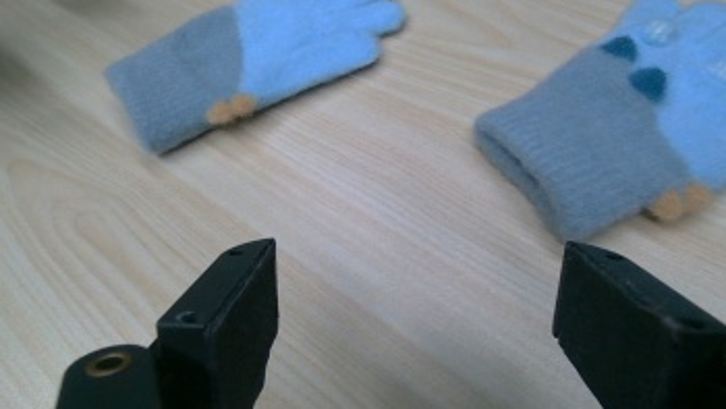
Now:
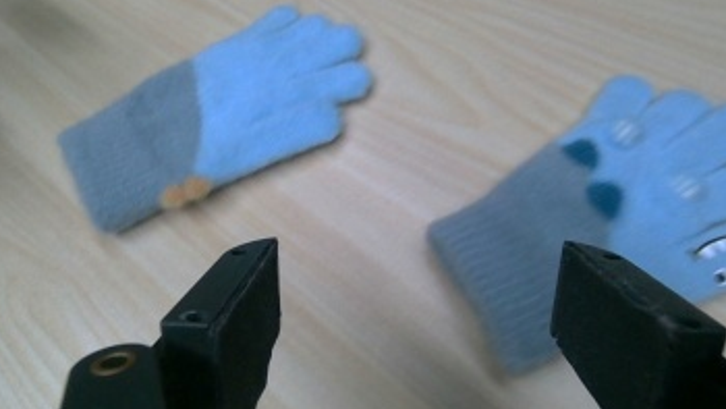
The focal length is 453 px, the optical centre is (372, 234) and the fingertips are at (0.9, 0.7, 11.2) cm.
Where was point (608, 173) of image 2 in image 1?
[648, 64]
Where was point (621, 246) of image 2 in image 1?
[669, 124]
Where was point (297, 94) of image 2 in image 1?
[334, 27]
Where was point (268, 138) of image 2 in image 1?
[309, 62]
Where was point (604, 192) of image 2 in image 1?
[650, 73]
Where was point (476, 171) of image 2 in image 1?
[512, 82]
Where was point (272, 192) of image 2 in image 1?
[315, 112]
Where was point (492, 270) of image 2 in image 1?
[545, 145]
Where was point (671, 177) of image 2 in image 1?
[711, 65]
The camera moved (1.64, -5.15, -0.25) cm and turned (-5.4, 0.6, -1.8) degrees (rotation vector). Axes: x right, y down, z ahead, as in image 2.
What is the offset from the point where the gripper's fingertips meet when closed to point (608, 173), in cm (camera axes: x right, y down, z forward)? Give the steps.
Match in image 1: (648, 64)
Lens distortion: small
Without the rotation = (648, 64) rotated by (5.4, -0.6, 1.8) degrees = (659, 24)
Shift in y = 24 - 173 = -149 px
Pixels from centre = 24 - 234 = -210 px
Depth = (focal length · move down - pixels from centre · move ahead) / shift = (453 · (-5.15) - (-210) · (-0.25)) / (-149) = (-2332.95 - 52.5) / (-149) = -2385.45 / (-149) = 16.0 cm
Right of the camera = (x - centre x) · depth / focal length = (608 - 372) · 16.0 / 453 = 8.3 cm
Down from the camera = (y - centre y) · depth / focal length = (173 - 234) · 16.0 / 453 = -2.2 cm
From the fingertips = (right, down, depth) - fingertips = (8.3, -2.2, 16.0) - (0.9, 0.7, 11.2) = (7.4, -2.9, 4.8) cm
Between the fingers? no
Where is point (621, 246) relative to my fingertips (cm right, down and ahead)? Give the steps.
Match in image 1: (669, 124)
Lens distortion: small
Without the rotation = (669, 124) rotated by (5.4, -0.6, 1.8) degrees = (674, 88)
Shift in y = 88 - 246 = -158 px
Pixels from centre = 88 - 234 = -146 px
Depth = (focal length · move down - pixels from centre · move ahead) / shift = (453 · (-5.15) - (-146) · (-0.25)) / (-158) = (-2332.95 - 36.5) / (-158) = -2369.45 / (-158) = 15.0 cm
Right of the camera = (x - centre x) · depth / focal length = (621 - 372) · 15.0 / 453 = 8.2 cm
Down from the camera = (y - centre y) · depth / focal length = (246 - 234) · 15.0 / 453 = 0.4 cm
From the fingertips = (right, down, depth) - fingertips = (8.2, 0.4, 15.0) - (0.9, 0.7, 11.2) = (7.3, -0.3, 3.8) cm
Between the fingers? no
